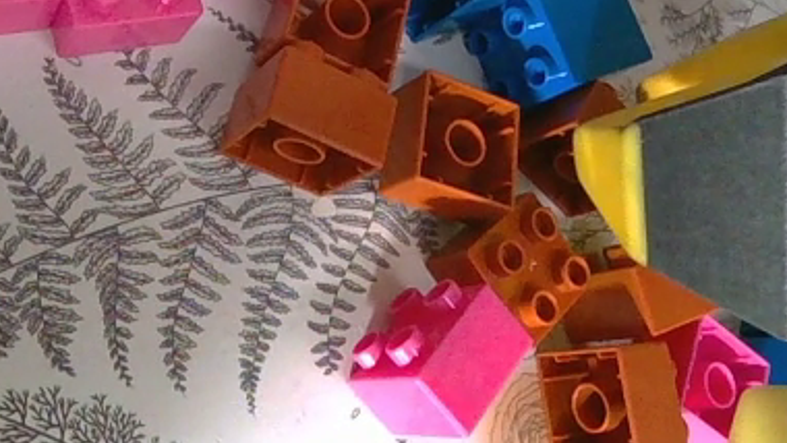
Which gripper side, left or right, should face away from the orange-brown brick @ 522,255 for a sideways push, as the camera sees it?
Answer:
left
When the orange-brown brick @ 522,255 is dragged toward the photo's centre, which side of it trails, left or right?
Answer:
right
